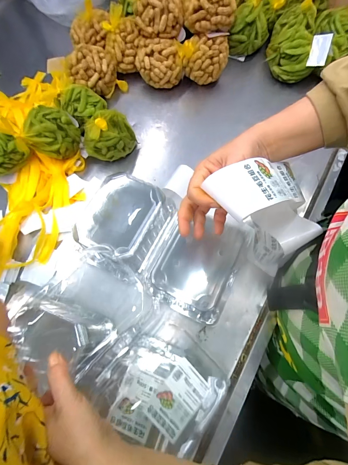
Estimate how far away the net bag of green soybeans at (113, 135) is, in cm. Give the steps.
Edge pixels: (83, 142), (137, 142)
True size ≈ 11.8 cm
Size in the image = 137 - 83 = 54 px
Focal length ≈ 250 px
Distance = focal length × true size / size in the image = 250 × 11.8 / 54 = 54.6 cm
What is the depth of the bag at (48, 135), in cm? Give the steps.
Edge pixels: (23, 133), (80, 133)
True size ≈ 12.1 cm
Size in the image = 80 - 23 = 57 px
Distance = focal length × true size / size in the image = 250 × 12.1 / 57 = 53.1 cm
